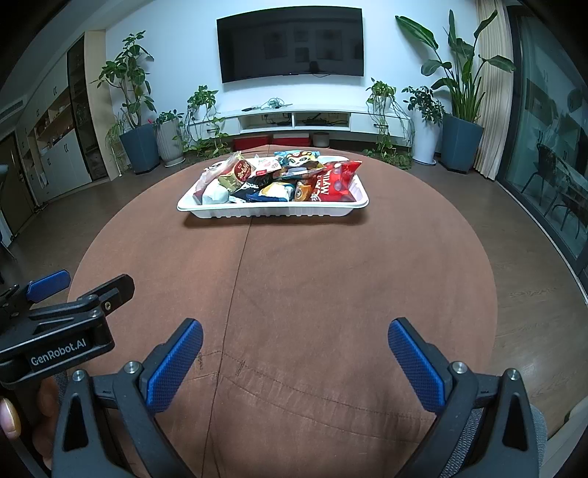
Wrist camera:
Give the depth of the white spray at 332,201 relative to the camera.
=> can't see any white spray
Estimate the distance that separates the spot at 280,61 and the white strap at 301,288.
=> no white strap visible
Quick check: how far is the table at 294,293 from the spot at 282,275?
=> approximately 2.6 centimetres
